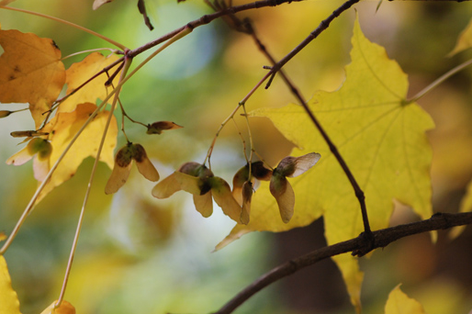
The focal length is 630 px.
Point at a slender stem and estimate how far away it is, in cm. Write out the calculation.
Position in the image: (88, 189)
Edges: (57, 305), (125, 59)
Apparent span = √((125 − 57)² + (305 − 59)²) = 255 px
Actual span ≈ 9.0 cm
Depth = focal length × actual span / apparent span = 630 × 9.0 / 255 = 22.2 cm
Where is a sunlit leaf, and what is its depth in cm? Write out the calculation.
Position in the image: (365, 151)
Edges: (349, 295), (393, 61)
Apparent span = √((393 − 349)² + (295 − 61)²) = 238 px
Actual span ≈ 10.2 cm
Depth = focal length × actual span / apparent span = 630 × 10.2 / 238 = 27.0 cm
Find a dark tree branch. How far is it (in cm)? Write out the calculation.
Position in the image: (309, 109)
Edges: (248, 21), (369, 240)
Apparent span = √((369 − 248)² + (240 − 21)²) = 250 px
Actual span ≈ 8.0 cm
Depth = focal length × actual span / apparent span = 630 × 8.0 / 250 = 20.2 cm
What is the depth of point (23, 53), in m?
0.22
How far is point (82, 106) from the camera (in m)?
0.24
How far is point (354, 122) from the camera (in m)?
0.27
